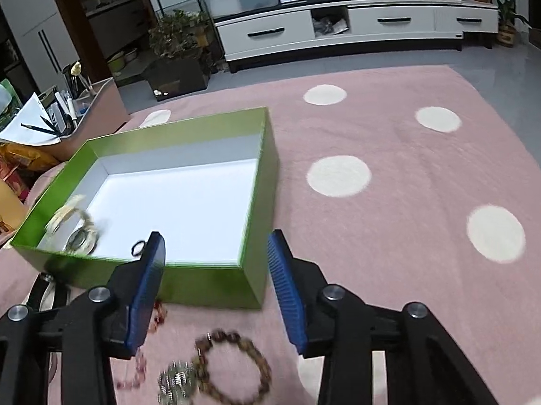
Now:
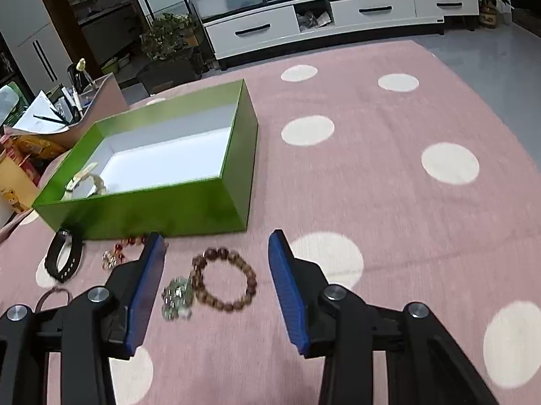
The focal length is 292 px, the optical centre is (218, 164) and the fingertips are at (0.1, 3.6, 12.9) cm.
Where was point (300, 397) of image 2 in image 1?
out of view
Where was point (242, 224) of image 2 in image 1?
[257, 303]
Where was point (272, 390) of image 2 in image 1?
out of view
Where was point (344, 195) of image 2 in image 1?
[382, 271]
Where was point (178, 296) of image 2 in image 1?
[177, 385]
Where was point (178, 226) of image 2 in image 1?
[179, 291]
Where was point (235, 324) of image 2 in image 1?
out of view
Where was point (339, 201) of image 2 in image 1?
[375, 278]
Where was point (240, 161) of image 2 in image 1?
[261, 225]
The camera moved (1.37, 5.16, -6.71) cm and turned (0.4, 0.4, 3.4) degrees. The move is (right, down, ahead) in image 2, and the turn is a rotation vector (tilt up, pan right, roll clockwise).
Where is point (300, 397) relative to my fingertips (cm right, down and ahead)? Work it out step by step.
Same point in image 1: out of view, so can't triangulate
Estimated depth: about 14.2 cm
Right of the camera: about 5.5 cm
Down from the camera: about 15.6 cm
From the fingertips = (right, down, depth) - fingertips = (5.5, 15.6, 14.2) - (0.1, 3.6, 12.9) = (5.4, 12.0, 1.3) cm
Is that point where the fingertips would close? no
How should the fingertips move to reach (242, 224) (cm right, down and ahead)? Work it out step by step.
Same point in image 1: (257, 303)
Lens distortion: too large to triangulate
Estimated depth: about 27.2 cm
Right of the camera = (x - centre x) * depth / focal length = (242 - 218) * 27.2 / 292 = 2.2 cm
Down from the camera = (y - centre y) * depth / focal length = (224 - 164) * 27.2 / 292 = 5.6 cm
From the fingertips = (right, down, depth) - fingertips = (2.2, 5.6, 27.2) - (0.1, 3.6, 12.9) = (2.1, 2.0, 14.3) cm
Is that point where the fingertips would close? no
